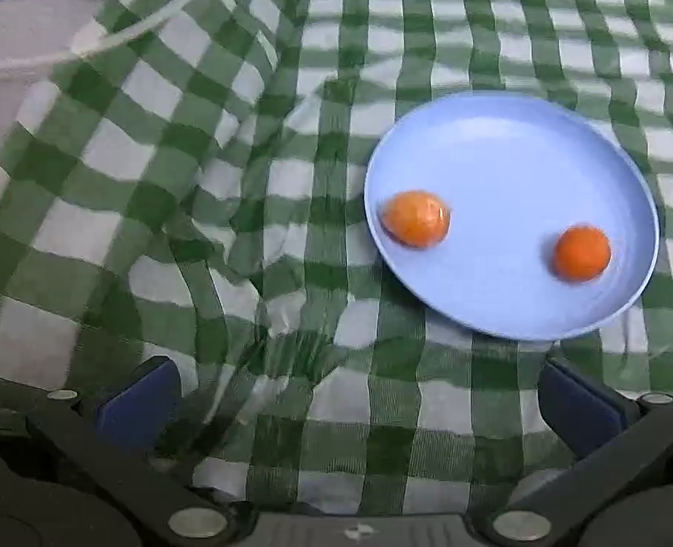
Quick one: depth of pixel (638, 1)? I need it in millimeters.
About 481 mm
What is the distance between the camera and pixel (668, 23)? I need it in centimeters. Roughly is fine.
About 47 cm
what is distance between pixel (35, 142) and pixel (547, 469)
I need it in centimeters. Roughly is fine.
About 30 cm
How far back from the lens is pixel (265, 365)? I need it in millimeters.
About 287 mm
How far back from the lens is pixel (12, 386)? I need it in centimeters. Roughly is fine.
About 19 cm
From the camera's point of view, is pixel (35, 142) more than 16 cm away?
Yes
